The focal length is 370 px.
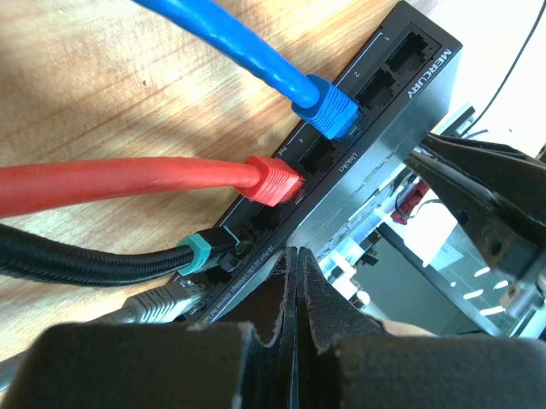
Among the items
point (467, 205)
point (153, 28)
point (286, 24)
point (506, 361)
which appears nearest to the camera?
point (506, 361)

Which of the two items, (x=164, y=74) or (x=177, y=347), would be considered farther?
(x=164, y=74)

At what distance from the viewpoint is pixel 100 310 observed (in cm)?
12.8

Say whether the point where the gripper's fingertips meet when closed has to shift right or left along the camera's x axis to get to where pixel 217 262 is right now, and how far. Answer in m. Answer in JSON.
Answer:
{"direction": "left", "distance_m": 0.027}

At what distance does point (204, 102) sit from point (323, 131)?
0.128 ft

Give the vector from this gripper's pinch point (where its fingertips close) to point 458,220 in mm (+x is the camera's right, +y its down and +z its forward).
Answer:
(96, -11, 54)

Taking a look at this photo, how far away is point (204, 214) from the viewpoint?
0.130 metres

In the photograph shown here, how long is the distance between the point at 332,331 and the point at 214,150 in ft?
0.195

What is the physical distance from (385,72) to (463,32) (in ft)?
0.392

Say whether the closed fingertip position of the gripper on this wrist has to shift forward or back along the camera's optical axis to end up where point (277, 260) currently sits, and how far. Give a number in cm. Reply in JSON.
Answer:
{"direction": "back", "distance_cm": 2.3}

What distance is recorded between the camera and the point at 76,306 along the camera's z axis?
0.375ft

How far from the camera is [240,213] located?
0.137 metres

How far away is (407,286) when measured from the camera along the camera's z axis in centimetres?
463.6

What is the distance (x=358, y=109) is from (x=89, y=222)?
83 mm

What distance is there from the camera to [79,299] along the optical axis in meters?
0.112

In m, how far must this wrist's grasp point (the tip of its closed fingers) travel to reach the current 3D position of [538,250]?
0.113

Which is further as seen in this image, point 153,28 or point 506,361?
point 153,28

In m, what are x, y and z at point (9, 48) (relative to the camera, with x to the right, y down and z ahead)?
(-0.034, -0.020, 0.049)

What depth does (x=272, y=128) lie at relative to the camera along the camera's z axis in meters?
0.120

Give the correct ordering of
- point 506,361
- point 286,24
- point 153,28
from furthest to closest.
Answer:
point 286,24 → point 153,28 → point 506,361

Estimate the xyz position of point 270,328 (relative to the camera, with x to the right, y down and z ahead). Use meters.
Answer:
(0.000, 0.023, 0.070)

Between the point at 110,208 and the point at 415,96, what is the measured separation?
0.306 feet

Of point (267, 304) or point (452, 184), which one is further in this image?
point (452, 184)

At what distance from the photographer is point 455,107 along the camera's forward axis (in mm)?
418

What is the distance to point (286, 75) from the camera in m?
0.079

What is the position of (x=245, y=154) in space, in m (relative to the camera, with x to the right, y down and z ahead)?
(-0.009, -0.016, 0.119)

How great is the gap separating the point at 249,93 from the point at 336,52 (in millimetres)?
35
